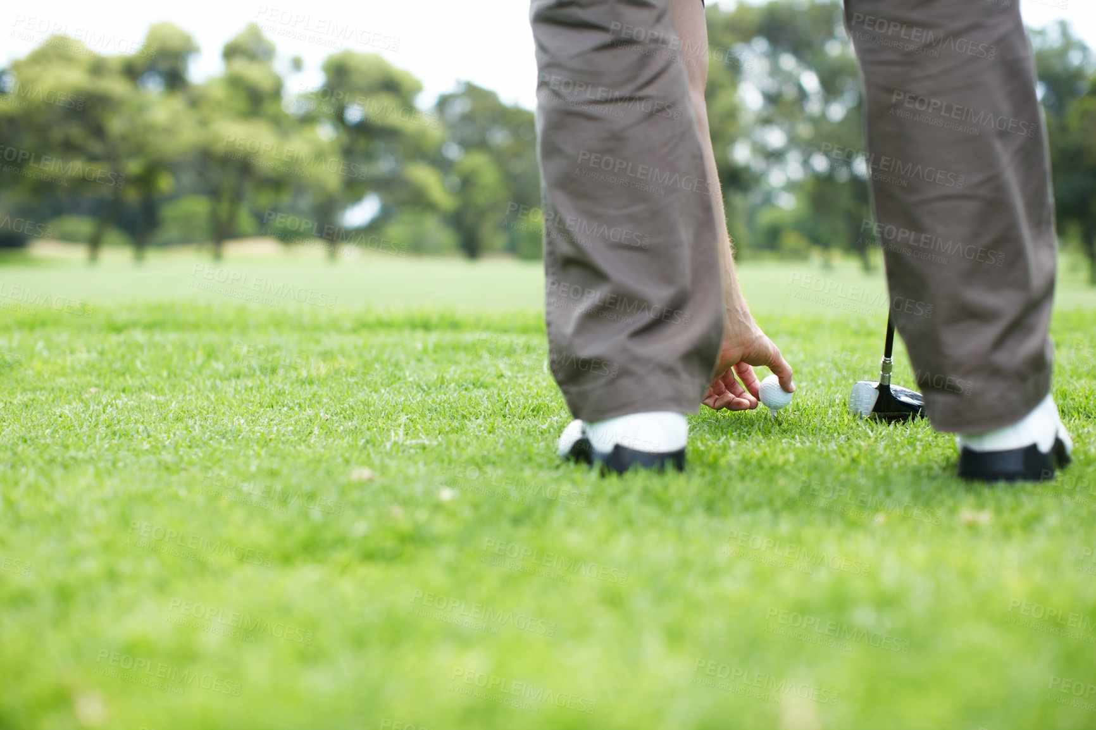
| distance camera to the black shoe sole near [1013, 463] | 101.8 cm |
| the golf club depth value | 137.0 cm |
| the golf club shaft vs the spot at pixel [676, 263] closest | The spot at pixel [676, 263] |
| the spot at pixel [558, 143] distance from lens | 106.3 cm |
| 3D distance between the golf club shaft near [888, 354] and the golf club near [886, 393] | 5.9 cm |
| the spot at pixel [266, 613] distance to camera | 78.1 cm |
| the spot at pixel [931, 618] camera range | 77.0 cm |
